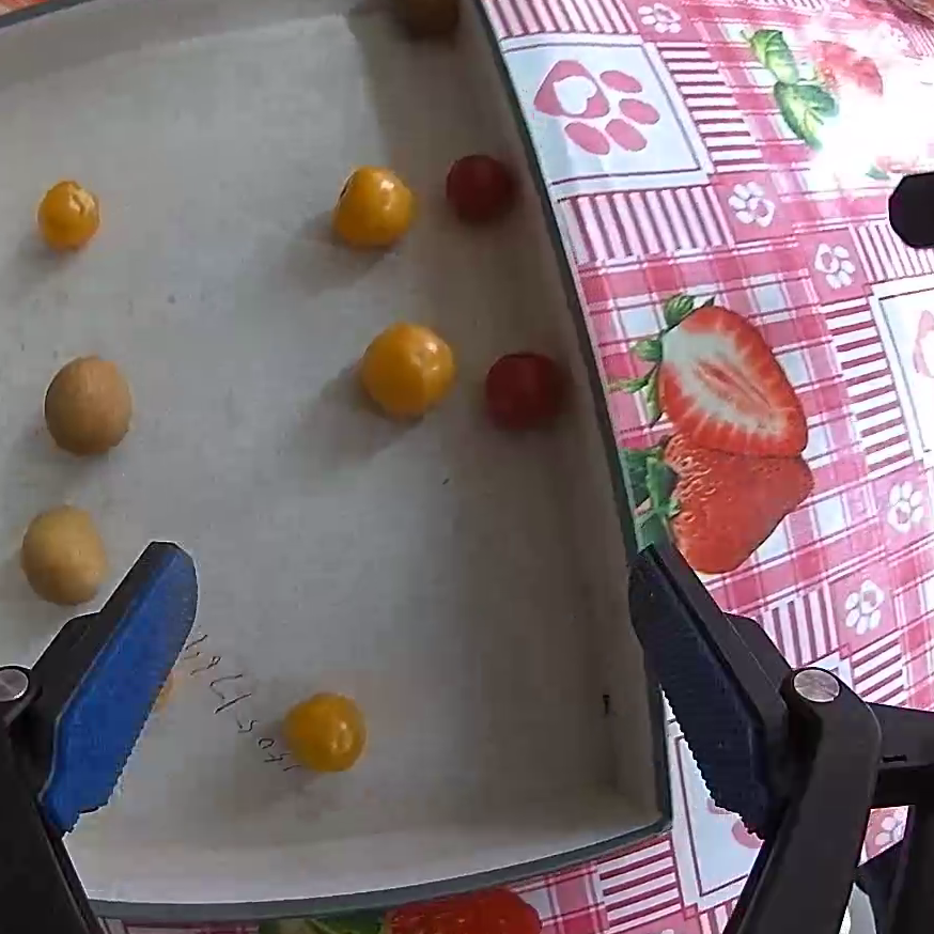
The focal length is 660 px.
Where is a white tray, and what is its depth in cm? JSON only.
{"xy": [438, 571], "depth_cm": 17.6}
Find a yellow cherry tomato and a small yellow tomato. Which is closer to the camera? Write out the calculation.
Yellow cherry tomato: pixel (326, 726), depth ≈ 15.1 cm
Small yellow tomato: pixel (373, 209), depth ≈ 18.3 cm
Depths: 15.1 < 18.3
Closer: yellow cherry tomato
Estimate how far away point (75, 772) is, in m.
0.061
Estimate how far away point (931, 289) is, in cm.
21.1
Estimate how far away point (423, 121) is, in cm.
21.4
